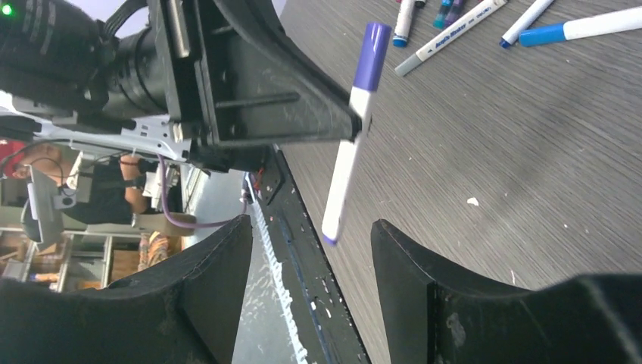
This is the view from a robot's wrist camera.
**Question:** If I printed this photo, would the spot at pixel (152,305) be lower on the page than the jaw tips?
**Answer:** yes

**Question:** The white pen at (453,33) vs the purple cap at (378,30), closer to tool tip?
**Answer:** the purple cap

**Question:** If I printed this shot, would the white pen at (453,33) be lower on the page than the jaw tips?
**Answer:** no

